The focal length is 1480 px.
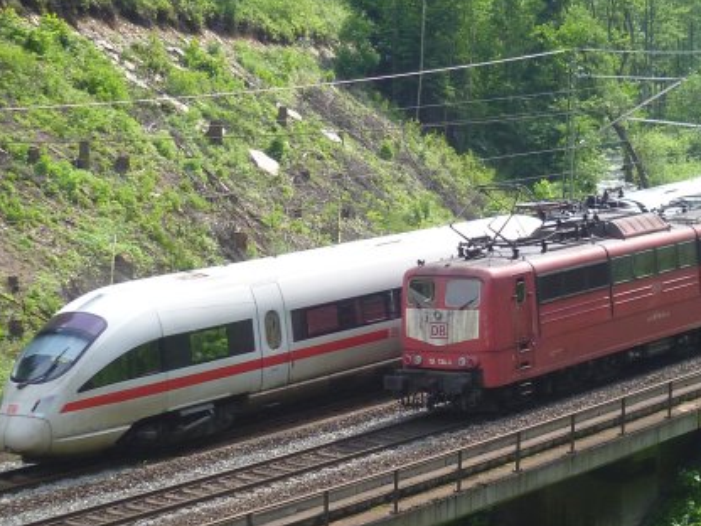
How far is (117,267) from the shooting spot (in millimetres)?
36390

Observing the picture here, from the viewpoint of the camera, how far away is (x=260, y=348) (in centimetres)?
2546

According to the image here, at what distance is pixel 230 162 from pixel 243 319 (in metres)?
19.6

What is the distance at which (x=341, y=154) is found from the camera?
49.8 meters

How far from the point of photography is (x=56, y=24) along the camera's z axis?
4351cm

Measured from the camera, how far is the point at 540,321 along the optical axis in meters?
26.2

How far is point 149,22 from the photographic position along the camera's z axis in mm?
49216

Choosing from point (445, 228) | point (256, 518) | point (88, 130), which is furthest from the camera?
point (88, 130)

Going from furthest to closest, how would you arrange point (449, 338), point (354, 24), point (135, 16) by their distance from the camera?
1. point (354, 24)
2. point (135, 16)
3. point (449, 338)

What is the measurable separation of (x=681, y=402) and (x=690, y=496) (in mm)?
2031

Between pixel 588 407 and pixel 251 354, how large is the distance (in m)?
6.07

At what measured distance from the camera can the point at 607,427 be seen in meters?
25.0

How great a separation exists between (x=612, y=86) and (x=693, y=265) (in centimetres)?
3297

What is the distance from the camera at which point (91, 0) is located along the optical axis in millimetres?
46324

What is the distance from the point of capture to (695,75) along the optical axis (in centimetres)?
7067

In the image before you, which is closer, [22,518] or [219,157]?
[22,518]

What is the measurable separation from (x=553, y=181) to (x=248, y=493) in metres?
36.5

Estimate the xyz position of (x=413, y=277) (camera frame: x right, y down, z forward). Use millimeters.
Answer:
(1124, 256, 26243)

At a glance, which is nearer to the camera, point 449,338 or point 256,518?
point 256,518

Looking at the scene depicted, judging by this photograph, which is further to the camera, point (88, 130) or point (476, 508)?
point (88, 130)

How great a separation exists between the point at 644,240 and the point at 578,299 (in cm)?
234

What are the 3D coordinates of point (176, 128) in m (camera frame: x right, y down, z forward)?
(-4.96, -3.84, 43.69)

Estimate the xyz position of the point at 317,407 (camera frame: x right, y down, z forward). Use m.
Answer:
(-0.59, 2.65, 27.35)
